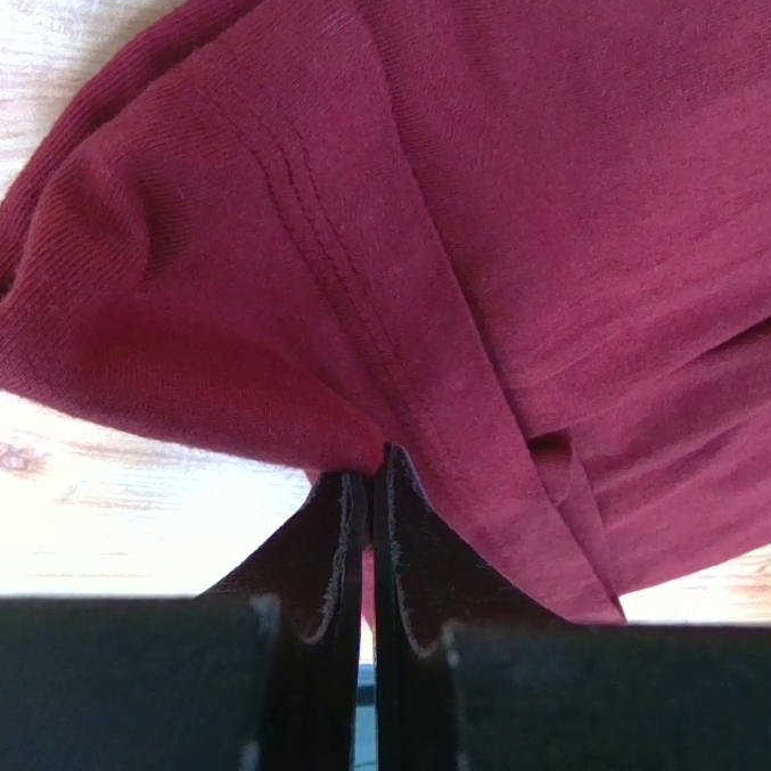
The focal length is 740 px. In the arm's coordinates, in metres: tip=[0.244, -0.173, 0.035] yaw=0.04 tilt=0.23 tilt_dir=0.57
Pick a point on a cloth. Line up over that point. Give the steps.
Cloth: at (609, 222)
Where the gripper would land: (355, 401)
Gap right in the image ~ 0.054 m
Gap up in the image ~ 0.035 m
Image right, in the arm's axes = (cos(yaw), sin(yaw)) = (cos(0.04), sin(0.04)) = (0.999, 0.040)
Image up, in the arm's axes = (-sin(yaw), cos(yaw)) = (-0.040, 0.999)
Move = gap right * image right + gap up * image up = 0.054 * (0.999, 0.040) + 0.035 * (-0.040, 0.999) = (0.053, 0.037) m
Target = tip + move = (0.244, -0.173) + (0.053, 0.037) = (0.297, -0.136) m
Length of the move = sqrt(0.053**2 + 0.037**2) = 0.065 m
Lined up before the move (within 0.02 m)? 0.065 >= 0.02, so no
